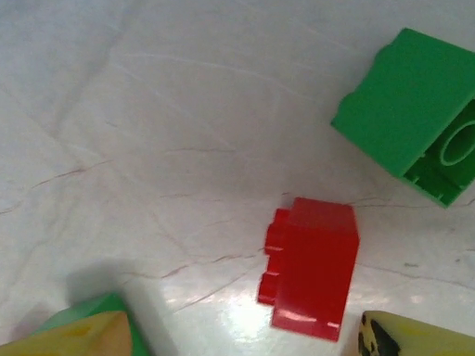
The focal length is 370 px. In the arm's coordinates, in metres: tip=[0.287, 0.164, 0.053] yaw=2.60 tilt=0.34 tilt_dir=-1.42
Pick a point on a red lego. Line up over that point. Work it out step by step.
Red lego: pixel (310, 268)
Going straight down, the gripper lands at: (268, 266)
Error right in the picture ≈ 0.016 m
Error up in the picture ≈ 0.013 m
Picture right, in the arm's axes = (cos(yaw), sin(yaw)) = (cos(2.60), sin(2.60)) = (-0.857, 0.516)
Picture up, in the arm's axes = (-sin(yaw), cos(yaw)) = (-0.516, -0.857)
Move = error right × picture right + error up × picture up = 0.016 × (-0.857, 0.516) + 0.013 × (-0.516, -0.857) = (-0.020, -0.003) m
Goal = tip + move = (0.287, 0.164) + (-0.020, -0.003) = (0.267, 0.161) m
Distance to move = √((-0.020)² + (-0.003)²) = 0.02022 m
Lined up already (within 0.02 m)? 0.02022 ≥ 0.02, so no
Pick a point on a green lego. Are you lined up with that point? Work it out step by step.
Green lego: pixel (428, 113)
Going straight down, the gripper lands at: (268, 266)
Error right in the picture ≈ 0.042 m
Error up in the picture ≈ 0.054 m
Picture right, in the arm's axes = (cos(yaw), sin(yaw)) = (cos(2.60), sin(2.60)) = (-0.857, 0.516)
Picture up, in the arm's axes = (-sin(yaw), cos(yaw)) = (-0.516, -0.857)
Move = error right × picture right + error up × picture up = 0.042 × (-0.857, 0.516) + 0.054 × (-0.516, -0.857) = (-0.064, -0.025) m
Goal = tip + move = (0.287, 0.164) + (-0.064, -0.025) = (0.223, 0.139) m
Distance to move = √((-0.064)² + (-0.025)²) = 0.069 m
Lined up (within 0.02 m)? 0.069 ≥ 0.02, so no
